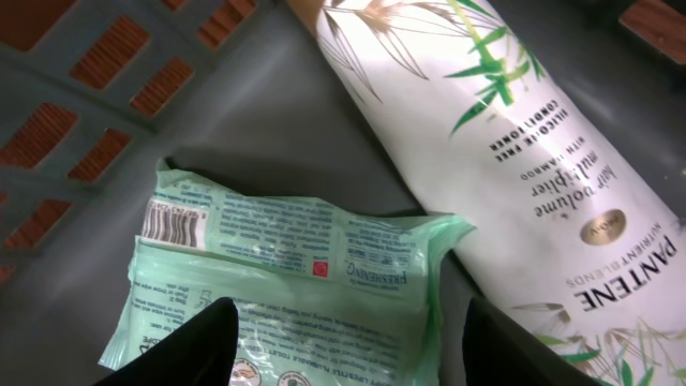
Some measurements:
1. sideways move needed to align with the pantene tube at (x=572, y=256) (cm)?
6.4 centimeters right.
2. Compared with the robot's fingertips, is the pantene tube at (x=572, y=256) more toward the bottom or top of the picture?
Top.
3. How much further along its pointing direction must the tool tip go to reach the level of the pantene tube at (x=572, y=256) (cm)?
0.7 centimeters.
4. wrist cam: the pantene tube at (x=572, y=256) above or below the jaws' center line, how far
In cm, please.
1.5 centimeters up.
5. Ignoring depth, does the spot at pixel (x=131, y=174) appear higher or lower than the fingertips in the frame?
Higher.
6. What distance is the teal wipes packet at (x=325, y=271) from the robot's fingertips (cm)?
2.4 centimeters.
